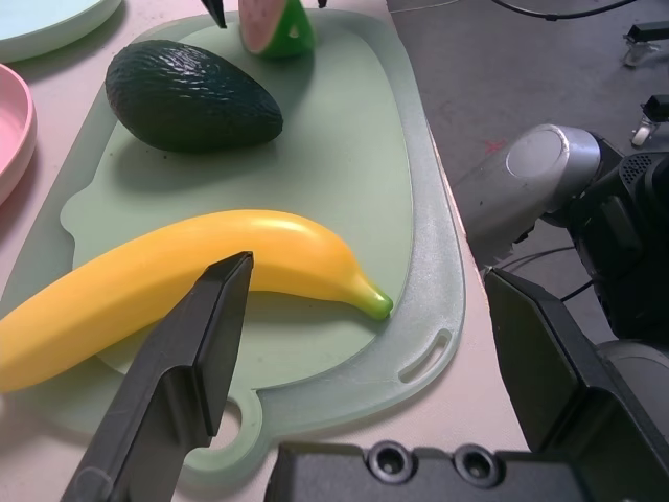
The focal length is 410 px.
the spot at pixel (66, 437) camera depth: 16 cm
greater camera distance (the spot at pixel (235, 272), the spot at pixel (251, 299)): the spot at pixel (251, 299)
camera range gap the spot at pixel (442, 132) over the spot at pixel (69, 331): 123 cm
